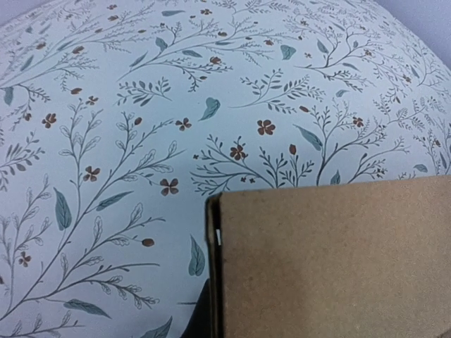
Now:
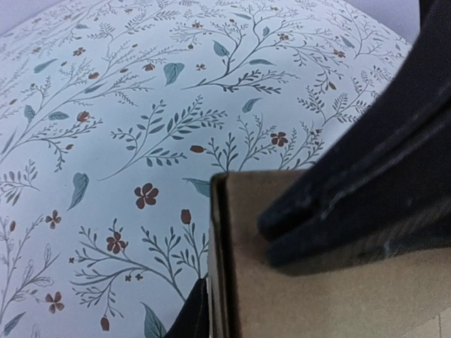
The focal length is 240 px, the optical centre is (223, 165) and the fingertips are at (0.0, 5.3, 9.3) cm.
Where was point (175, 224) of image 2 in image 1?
[284, 152]
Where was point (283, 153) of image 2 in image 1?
[359, 132]
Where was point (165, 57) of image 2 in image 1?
[281, 39]
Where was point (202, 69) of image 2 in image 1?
[309, 57]
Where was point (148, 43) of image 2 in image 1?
[266, 24]
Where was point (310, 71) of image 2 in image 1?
[384, 84]
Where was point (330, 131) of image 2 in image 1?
[392, 129]
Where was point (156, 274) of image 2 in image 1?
[266, 182]
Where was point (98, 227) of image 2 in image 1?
[224, 138]
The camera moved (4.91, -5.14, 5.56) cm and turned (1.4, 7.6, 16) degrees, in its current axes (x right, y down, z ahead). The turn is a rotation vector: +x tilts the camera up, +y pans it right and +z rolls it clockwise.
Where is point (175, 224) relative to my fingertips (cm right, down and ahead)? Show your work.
Match in image 1: (284, 152)
Lens distortion: small
Corrected for the turn = (284, 152) rotated by (-1.4, -7.6, -16) degrees = (246, 146)
Disparity in y = 146 − 224 = -78 px
Pixels from centre = 146 − 165 = -19 px
Depth = (focal length × move down − pixels from centre × move ahead) / disparity = (240 × (-5.14) − (-19) × 5.56) / (-78) = (-1233.6 − (-105.64)) / (-78) = -1127.96 / (-78) = 14.5 cm
Right of the camera ≈ -3.0 cm
Down from the camera ≈ 3.7 cm
Offset = (right, down, depth) − fingertips = (-3.0, 3.7, 14.5) − (0.0, 5.3, 9.3) = (-3.0, -1.6, 5.2) cm
If I closed now, would that point be between the fingertips? no
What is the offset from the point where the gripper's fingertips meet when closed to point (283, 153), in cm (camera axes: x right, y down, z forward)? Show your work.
Match in image 1: (359, 132)
Lens distortion: too large to triangulate
Estimated depth ≈ 17.3 cm
Right of the camera = (x − centre x) × depth / focal length = (283 − 223) × 17.3 / 240 = 4.3 cm
Down from the camera = (y − centre y) × depth / focal length = (153 − 165) × 17.3 / 240 = -0.9 cm
Offset = (right, down, depth) − fingertips = (4.3, -0.9, 17.3) − (0.0, 5.3, 9.3) = (4.3, -6.2, 8.0) cm
If I closed now, would that point be between the fingertips? no
